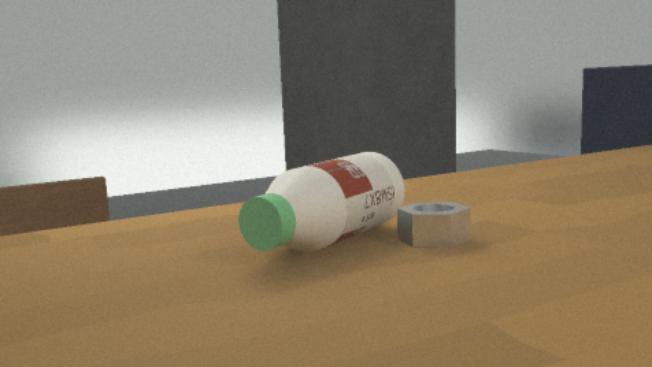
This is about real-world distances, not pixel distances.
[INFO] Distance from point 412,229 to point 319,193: 6.2 centimetres
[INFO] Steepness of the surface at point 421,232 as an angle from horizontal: 90 degrees
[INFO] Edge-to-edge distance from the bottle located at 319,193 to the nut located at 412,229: 1.3 centimetres
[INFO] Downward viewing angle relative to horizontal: 9 degrees
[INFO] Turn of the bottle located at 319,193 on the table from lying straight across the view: 58 degrees
